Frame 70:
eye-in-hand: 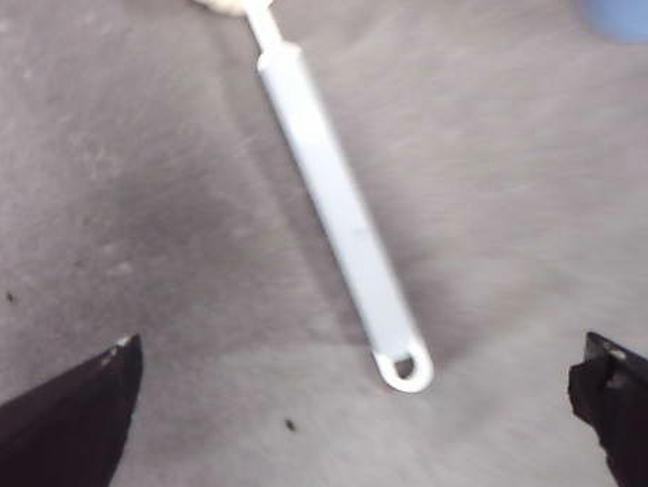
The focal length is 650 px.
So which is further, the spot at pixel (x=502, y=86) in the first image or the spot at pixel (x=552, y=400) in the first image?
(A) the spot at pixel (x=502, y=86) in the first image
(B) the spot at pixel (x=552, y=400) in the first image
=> (A) the spot at pixel (x=502, y=86) in the first image
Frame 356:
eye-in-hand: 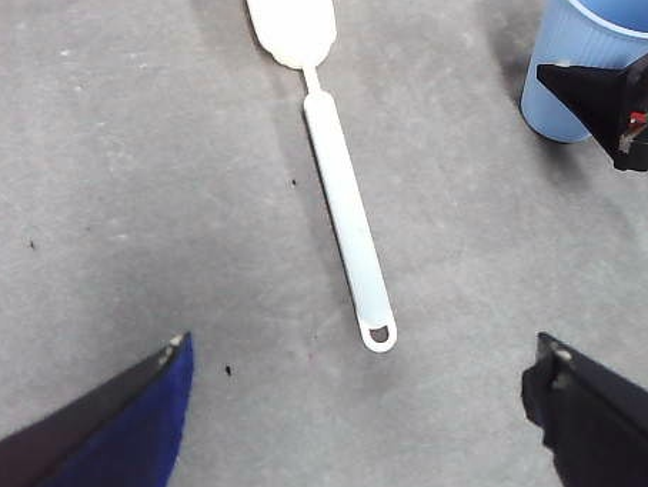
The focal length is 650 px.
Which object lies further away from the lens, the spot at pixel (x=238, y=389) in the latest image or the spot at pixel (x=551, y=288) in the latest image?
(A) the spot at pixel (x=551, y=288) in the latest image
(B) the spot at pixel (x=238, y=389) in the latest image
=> (A) the spot at pixel (x=551, y=288) in the latest image
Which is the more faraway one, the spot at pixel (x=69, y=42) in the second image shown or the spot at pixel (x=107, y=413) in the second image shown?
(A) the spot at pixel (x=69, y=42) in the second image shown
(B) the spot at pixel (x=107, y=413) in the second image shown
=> (A) the spot at pixel (x=69, y=42) in the second image shown
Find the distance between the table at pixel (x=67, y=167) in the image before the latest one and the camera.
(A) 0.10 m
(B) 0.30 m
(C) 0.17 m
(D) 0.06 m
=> (B) 0.30 m
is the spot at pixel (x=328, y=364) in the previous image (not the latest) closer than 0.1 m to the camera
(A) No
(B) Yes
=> (A) No
